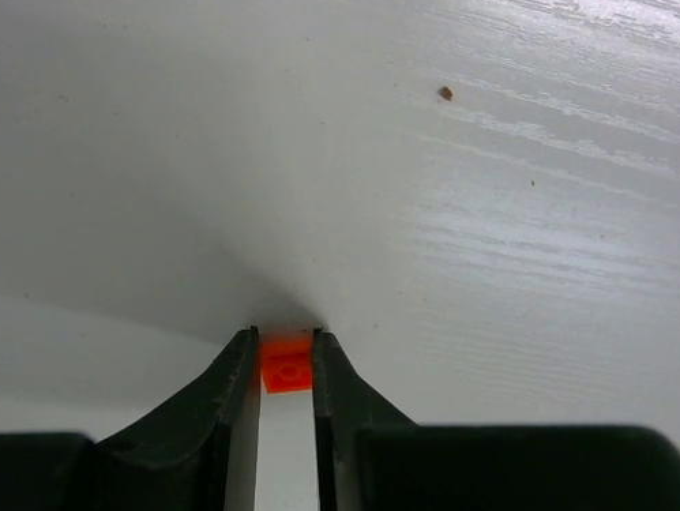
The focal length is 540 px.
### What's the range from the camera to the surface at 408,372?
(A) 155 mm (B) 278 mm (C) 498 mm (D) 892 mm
(A) 155 mm

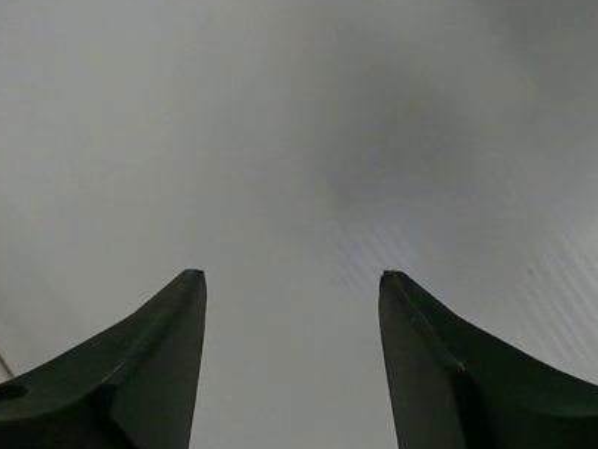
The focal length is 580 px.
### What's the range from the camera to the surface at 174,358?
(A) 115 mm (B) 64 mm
(A) 115 mm

